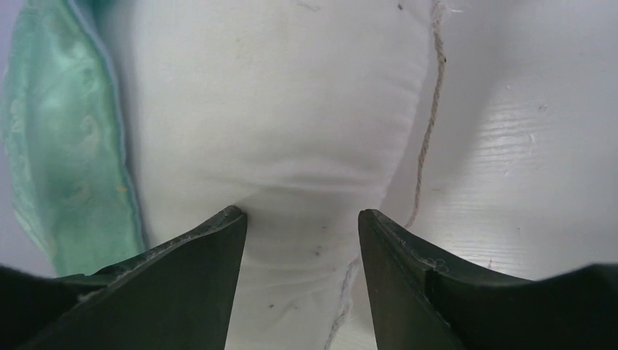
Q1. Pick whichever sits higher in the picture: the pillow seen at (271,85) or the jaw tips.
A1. The pillow seen at (271,85)

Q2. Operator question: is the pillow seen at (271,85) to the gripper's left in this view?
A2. Yes

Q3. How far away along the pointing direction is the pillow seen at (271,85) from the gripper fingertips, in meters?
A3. 0.036

